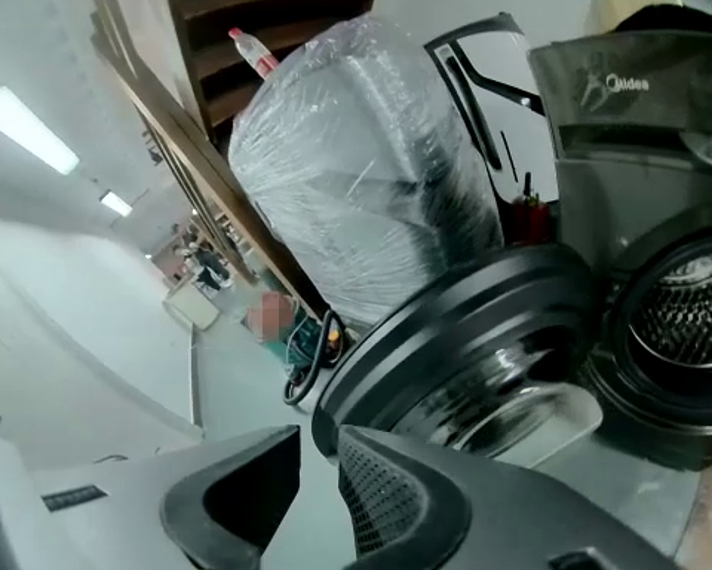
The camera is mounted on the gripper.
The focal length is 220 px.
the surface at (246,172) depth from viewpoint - 64 centimetres.
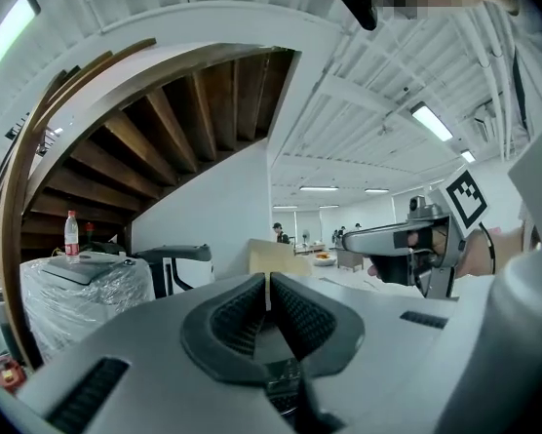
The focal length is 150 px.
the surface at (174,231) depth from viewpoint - 152 centimetres.
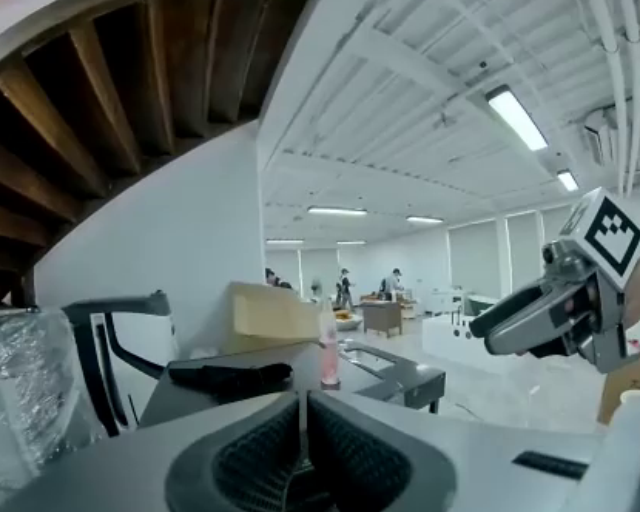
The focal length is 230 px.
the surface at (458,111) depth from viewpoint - 167 centimetres.
